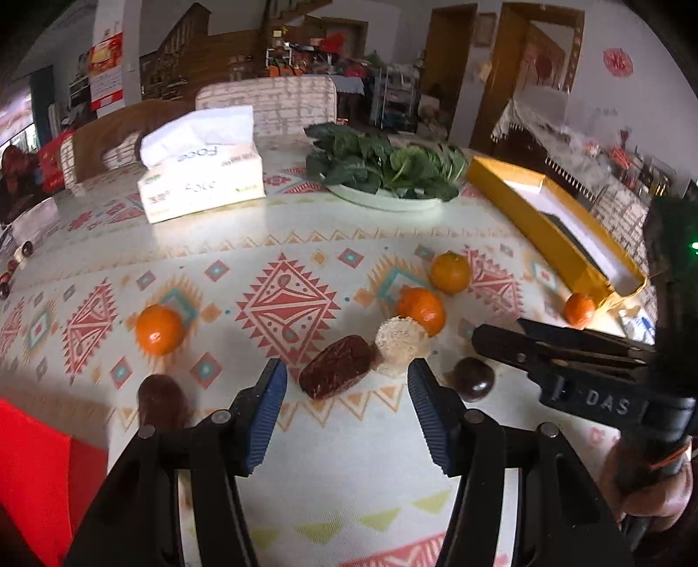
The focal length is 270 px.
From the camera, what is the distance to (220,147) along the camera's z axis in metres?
0.23

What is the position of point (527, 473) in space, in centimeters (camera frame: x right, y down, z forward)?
(5.1, 5.1, 5.0)

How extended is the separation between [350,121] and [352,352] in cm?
367.7

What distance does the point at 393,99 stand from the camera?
2888 millimetres

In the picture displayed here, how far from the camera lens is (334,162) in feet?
0.91

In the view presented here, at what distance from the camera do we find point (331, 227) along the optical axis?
24.7 cm

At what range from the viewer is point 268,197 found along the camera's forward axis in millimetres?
277

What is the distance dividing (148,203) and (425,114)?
11.721 feet

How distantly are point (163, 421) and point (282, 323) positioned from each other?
0.10 meters

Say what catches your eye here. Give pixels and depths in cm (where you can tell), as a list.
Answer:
- tissue box (201, 183): 22.2 cm
- dark red date (337, 372): 13.0 cm
- dark round fruit (473, 377): 13.4 cm
- red tray (39, 471)
- yellow box (554, 227): 23.7 cm

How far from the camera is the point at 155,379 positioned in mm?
105

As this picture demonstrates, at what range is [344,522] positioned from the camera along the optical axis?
9.5cm

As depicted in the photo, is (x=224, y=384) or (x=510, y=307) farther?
(x=510, y=307)

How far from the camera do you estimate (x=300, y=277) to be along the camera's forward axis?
0.656ft

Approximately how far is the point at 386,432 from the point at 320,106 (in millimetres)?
791

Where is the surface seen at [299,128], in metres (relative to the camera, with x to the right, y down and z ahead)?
(-0.136, -0.468, 0.645)

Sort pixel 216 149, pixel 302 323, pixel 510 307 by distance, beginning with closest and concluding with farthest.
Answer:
pixel 302 323
pixel 510 307
pixel 216 149

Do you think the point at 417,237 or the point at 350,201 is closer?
the point at 417,237
